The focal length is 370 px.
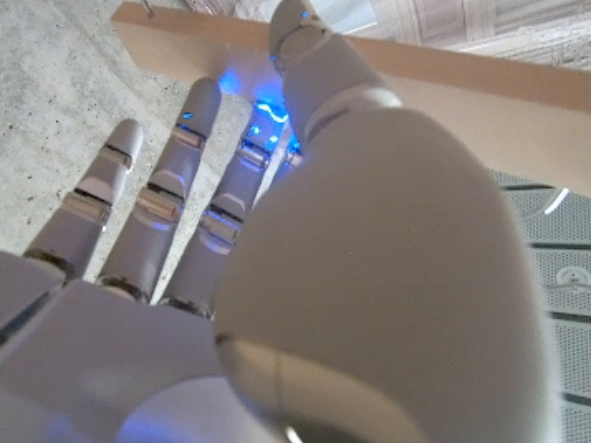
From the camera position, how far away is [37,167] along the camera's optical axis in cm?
46.6

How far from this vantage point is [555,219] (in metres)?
1.299

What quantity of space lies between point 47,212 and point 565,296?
1.334m

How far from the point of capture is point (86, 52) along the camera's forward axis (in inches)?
20.91

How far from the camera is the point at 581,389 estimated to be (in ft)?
3.702

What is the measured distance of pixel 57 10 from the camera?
0.489 m

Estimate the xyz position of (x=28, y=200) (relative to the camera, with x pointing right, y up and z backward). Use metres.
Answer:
(-0.377, 0.027, -0.455)

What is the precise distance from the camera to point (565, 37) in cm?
58.6

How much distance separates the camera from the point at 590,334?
45.81 inches

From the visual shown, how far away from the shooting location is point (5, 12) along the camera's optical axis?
0.429 meters

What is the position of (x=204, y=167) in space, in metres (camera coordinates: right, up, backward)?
(-0.201, 0.108, -0.774)

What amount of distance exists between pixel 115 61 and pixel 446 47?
21.03 inches

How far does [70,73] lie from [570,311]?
1.353 metres

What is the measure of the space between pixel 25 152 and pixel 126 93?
0.678 feet

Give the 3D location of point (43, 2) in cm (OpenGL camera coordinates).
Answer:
(-36.8, 29.9, -47.3)

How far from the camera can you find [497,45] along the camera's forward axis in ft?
2.013
